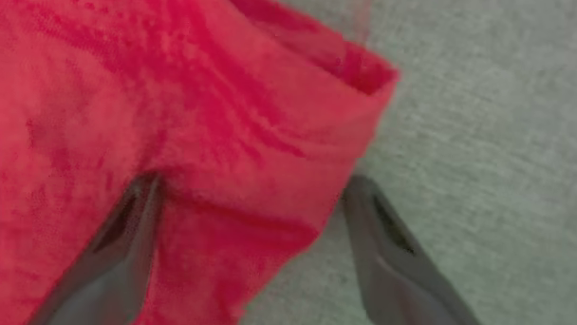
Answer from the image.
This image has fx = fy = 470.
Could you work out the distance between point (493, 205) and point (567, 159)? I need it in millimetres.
20 millimetres
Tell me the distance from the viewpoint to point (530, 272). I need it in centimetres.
10.8 centimetres
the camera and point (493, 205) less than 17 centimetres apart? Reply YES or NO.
YES
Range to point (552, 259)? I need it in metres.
0.108 metres
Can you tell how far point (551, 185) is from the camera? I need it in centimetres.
10.6 centimetres
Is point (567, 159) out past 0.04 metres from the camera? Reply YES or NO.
YES
